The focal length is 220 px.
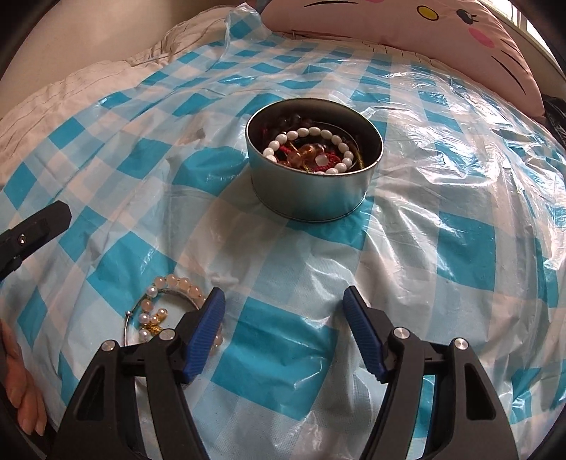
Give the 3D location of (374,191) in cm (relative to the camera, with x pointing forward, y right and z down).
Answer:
(16.1, 7.2, -3.7)

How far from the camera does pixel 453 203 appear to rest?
13.6cm

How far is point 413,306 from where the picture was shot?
0.362 ft

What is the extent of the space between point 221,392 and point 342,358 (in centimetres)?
6.6

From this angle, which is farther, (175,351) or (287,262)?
(287,262)

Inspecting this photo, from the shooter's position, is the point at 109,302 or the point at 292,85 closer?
the point at 109,302

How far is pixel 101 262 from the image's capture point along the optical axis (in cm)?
11.6

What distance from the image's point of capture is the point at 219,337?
0.355 ft

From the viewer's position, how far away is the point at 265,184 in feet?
0.468

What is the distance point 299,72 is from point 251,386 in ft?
1.508

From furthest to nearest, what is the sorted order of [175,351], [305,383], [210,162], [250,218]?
[210,162] > [250,218] > [305,383] > [175,351]

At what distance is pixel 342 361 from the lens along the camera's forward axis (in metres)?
0.097

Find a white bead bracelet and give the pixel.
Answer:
[311,149]

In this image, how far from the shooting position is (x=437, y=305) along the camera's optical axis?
0.107 m

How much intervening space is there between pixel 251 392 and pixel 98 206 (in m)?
0.225

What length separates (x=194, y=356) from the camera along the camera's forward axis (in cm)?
6.7

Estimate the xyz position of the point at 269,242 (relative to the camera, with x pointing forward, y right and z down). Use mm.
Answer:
(142, -9, 3)

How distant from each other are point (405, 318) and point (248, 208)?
129 millimetres
